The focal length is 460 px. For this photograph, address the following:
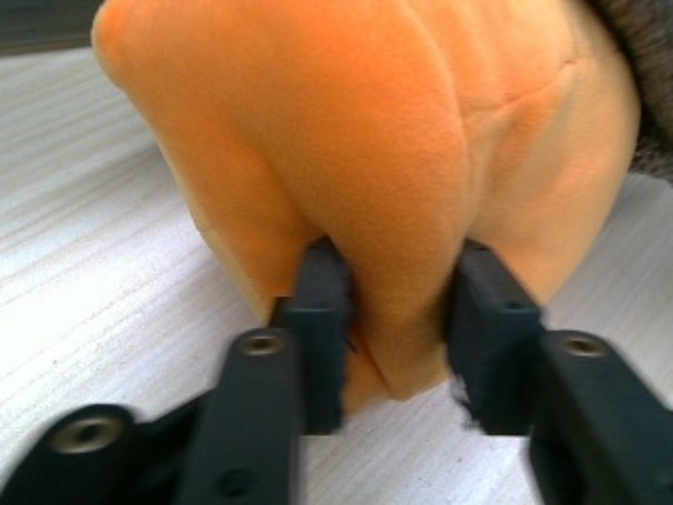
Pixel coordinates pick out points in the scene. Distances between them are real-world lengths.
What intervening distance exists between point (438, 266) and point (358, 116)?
33 millimetres

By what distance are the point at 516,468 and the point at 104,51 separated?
0.528 ft

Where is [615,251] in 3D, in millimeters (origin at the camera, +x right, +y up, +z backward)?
(122, 0, -193)

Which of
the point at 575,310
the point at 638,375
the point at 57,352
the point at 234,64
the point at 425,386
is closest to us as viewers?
the point at 638,375

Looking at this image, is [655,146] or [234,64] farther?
[655,146]

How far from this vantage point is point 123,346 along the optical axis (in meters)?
0.145

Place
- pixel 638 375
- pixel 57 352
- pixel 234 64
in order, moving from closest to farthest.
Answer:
pixel 638 375
pixel 234 64
pixel 57 352

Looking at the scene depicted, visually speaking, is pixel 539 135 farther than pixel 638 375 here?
Yes

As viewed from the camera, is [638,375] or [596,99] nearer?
[638,375]

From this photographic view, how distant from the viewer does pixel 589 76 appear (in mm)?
99

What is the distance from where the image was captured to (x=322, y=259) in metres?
0.091

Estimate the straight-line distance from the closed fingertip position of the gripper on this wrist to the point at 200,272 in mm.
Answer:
78

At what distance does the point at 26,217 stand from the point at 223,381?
0.456 ft

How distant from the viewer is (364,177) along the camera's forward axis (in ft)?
0.262

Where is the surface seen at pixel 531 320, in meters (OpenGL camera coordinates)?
(0.031, -0.011, -0.072)

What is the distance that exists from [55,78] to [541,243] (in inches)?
7.84

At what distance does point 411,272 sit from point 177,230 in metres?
0.108

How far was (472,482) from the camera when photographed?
0.459 ft

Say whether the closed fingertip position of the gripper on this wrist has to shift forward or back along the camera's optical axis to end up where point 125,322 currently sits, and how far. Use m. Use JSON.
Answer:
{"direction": "forward", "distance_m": 0.036}

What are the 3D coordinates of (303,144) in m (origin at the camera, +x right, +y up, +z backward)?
(-0.006, 0.019, -0.082)

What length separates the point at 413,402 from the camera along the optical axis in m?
0.149

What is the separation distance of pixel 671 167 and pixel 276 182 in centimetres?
13.5

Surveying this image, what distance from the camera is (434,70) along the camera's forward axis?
76 mm

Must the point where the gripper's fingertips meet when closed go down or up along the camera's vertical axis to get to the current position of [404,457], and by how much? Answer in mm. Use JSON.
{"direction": "down", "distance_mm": 56}

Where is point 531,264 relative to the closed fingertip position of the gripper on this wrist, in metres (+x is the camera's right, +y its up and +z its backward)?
(0.035, 0.005, -0.001)

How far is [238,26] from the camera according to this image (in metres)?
0.079

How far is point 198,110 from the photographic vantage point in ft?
0.298
